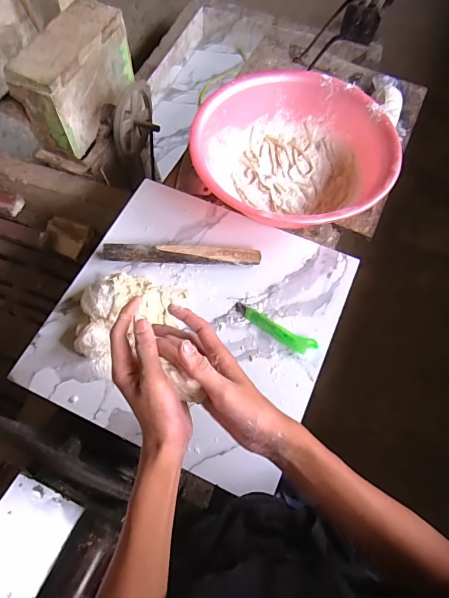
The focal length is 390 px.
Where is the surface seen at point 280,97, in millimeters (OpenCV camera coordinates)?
(128, -464, 909)

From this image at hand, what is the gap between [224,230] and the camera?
82.1 cm

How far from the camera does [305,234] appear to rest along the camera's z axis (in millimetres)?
848

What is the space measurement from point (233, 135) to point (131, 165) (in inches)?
18.67

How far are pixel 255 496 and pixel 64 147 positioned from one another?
0.98m

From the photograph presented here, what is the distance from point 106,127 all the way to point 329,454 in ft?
3.61

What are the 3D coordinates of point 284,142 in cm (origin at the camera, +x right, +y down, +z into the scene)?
(14.4, -37.4, 94.4)

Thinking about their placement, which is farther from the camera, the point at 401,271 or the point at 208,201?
the point at 401,271

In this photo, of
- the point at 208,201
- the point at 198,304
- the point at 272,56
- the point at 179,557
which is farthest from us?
the point at 272,56

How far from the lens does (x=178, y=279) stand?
773 millimetres

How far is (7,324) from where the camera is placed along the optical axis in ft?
3.63

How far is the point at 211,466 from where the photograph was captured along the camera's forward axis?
63.7 cm

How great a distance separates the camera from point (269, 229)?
828 mm

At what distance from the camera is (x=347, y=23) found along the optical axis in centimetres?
77.7

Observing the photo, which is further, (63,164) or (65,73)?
(63,164)

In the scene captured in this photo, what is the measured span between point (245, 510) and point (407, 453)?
66.60 inches

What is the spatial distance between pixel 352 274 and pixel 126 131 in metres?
0.74

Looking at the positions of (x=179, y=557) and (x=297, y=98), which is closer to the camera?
(x=179, y=557)

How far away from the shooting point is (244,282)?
772 mm

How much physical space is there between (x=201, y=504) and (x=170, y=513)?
759 millimetres

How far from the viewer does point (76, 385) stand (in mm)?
681

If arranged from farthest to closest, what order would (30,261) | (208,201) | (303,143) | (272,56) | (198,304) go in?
(30,261) > (272,56) > (303,143) > (208,201) > (198,304)

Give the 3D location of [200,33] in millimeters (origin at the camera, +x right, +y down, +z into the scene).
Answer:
(-141, -1537, 2287)
